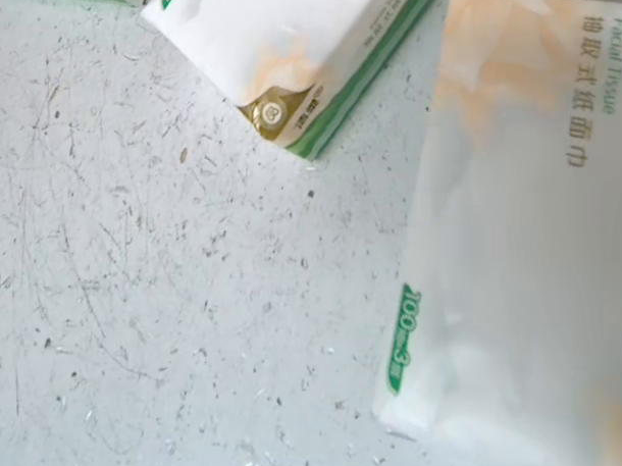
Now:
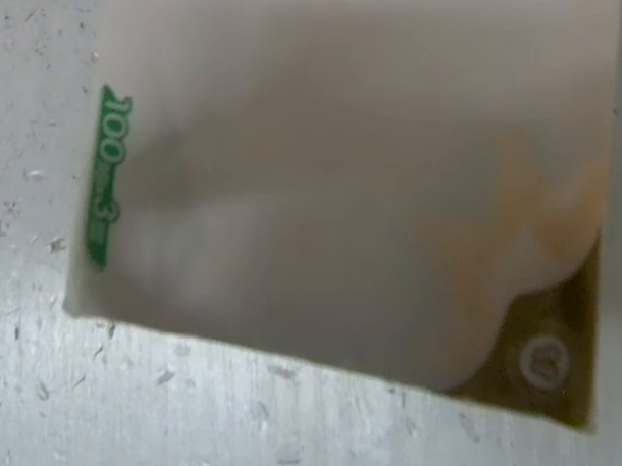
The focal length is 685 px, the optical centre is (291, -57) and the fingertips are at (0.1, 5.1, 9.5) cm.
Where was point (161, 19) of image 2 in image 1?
[438, 253]
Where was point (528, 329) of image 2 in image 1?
out of view
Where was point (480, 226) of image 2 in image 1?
[621, 407]
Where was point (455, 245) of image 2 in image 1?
[605, 417]
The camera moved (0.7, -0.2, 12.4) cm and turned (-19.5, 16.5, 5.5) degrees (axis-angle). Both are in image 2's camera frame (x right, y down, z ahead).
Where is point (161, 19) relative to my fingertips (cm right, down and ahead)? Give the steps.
Same point in image 1: (438, 253)
Lens distortion: small
Without the rotation = (438, 253) rotated by (19.5, -16.5, -5.5) degrees = (248, -8)
Parallax in x = 248 − 161 = 87 px
Pixels from centre = 248 − 291 = -43 px
Depth = (focal length × move right − pixels from centre × move ahead) / parallax = (685 × 0.7 − (-43) × 12.4) / 87 = (479.5 − (-533.2)) / 87 = 1012.7 / 87 = 11.6 cm
Right of the camera = (x − centre x) × depth / focal length = (161 − 291) × 11.6 / 685 = -2.2 cm
Down from the camera = (y − centre y) × depth / focal length = (19 − (-57)) × 11.6 / 685 = 1.3 cm
Offset = (right, down, depth) − fingertips = (-2.2, 1.3, 11.6) − (0.1, 5.1, 9.5) = (-2.3, -3.8, 2.1) cm
Between the fingers? no
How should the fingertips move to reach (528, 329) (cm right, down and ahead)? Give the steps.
Same point in image 1: out of view, so can't triangulate
Estimated depth ≈ 10.4 cm
Right of the camera ≈ 3.6 cm
Down from the camera ≈ 5.5 cm
Offset = (right, down, depth) − fingertips = (3.6, 5.5, 10.4) − (0.1, 5.1, 9.5) = (3.5, 0.4, 0.9) cm
Between the fingers? maybe
